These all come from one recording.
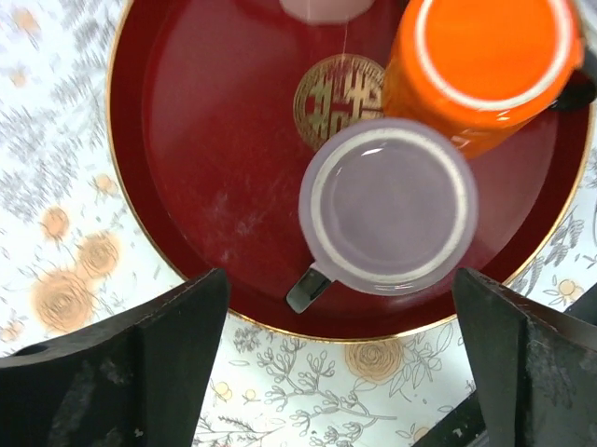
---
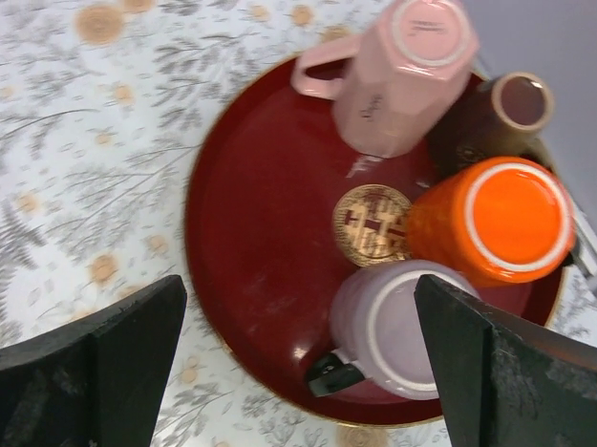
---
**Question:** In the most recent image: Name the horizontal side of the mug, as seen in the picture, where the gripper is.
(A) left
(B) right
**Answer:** (A) left

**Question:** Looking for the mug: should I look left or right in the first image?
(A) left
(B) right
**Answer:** (B) right

